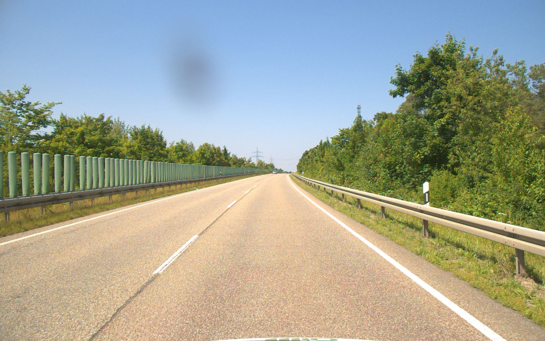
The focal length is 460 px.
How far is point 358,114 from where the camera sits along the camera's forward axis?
38576 millimetres

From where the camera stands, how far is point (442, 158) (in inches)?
965

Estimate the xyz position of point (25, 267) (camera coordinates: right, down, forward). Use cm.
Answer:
(-384, 145, 702)

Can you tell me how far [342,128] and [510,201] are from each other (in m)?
36.5

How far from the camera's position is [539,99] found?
136 ft

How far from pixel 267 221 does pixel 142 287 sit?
306 inches

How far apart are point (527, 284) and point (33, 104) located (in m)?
34.4

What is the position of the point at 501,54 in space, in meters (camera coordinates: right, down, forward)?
(9.50, -4.55, 19.35)

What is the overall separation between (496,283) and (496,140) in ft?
31.0

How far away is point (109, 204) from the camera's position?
59.3ft

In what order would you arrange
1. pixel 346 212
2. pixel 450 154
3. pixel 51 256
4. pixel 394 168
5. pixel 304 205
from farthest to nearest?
pixel 394 168 > pixel 450 154 > pixel 304 205 > pixel 346 212 > pixel 51 256

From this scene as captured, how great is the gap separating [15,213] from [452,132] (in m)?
20.3

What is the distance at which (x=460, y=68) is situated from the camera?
69.8 ft

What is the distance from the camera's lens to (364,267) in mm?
7311

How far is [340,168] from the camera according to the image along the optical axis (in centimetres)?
4805

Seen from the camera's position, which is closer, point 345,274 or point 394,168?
point 345,274

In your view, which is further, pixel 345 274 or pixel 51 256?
pixel 51 256

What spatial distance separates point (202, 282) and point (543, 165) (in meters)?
11.9

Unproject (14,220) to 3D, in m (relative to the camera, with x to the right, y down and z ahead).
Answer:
(-7.18, 1.39, 12.52)

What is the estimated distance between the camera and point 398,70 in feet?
84.9

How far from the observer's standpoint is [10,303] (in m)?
5.18

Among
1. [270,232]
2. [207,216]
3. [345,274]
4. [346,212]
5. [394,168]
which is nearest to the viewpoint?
[345,274]
